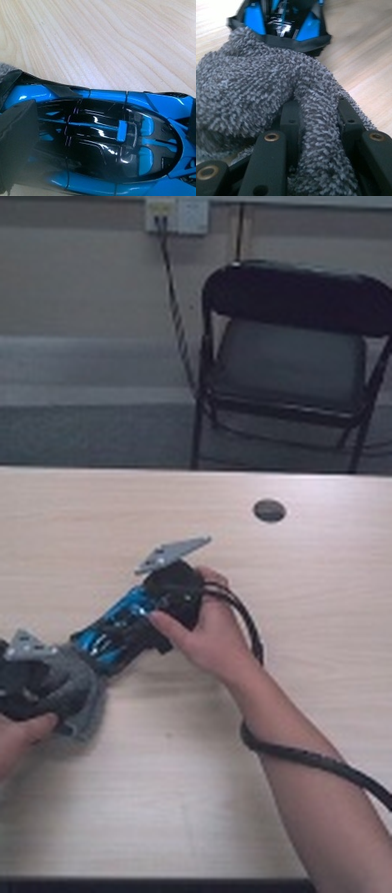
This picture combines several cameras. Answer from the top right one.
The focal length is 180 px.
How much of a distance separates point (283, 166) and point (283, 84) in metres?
0.040

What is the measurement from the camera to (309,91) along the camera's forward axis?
87 mm

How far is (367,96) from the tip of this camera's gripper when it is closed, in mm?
59

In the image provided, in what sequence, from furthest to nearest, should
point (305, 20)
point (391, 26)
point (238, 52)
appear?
point (391, 26)
point (305, 20)
point (238, 52)

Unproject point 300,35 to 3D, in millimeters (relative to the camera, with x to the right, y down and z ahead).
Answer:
(5, -44, 125)

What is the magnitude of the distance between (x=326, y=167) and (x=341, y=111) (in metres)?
0.028

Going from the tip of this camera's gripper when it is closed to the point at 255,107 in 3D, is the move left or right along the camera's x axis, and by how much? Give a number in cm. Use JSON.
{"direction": "left", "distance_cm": 2.9}

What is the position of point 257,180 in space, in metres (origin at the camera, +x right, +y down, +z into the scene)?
(-0.010, 0.023, 0.050)

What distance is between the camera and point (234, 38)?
0.091 meters

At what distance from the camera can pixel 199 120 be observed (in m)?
0.069

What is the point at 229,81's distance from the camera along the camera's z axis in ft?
0.248

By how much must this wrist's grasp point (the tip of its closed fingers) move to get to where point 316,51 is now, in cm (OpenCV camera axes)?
(0.5, -4.1, 1.7)

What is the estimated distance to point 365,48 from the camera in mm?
166

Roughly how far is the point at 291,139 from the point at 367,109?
9.2 centimetres

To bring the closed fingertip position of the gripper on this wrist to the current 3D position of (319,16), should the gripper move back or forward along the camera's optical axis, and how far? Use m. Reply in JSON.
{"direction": "forward", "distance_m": 0.021}

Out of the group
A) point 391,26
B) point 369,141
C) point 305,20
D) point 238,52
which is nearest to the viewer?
point 369,141

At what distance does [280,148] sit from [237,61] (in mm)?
46

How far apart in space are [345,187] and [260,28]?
0.107m

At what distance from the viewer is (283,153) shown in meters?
0.060

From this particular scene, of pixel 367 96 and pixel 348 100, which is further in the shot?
pixel 367 96

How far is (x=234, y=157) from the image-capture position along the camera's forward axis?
0.088 m

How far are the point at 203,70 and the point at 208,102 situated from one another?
20mm

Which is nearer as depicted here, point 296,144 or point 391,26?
point 296,144

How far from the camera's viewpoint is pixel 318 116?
0.251 feet

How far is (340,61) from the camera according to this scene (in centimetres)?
15.6

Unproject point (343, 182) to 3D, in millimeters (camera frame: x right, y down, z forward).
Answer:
(18, 30, 62)

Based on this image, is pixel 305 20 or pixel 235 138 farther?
pixel 305 20
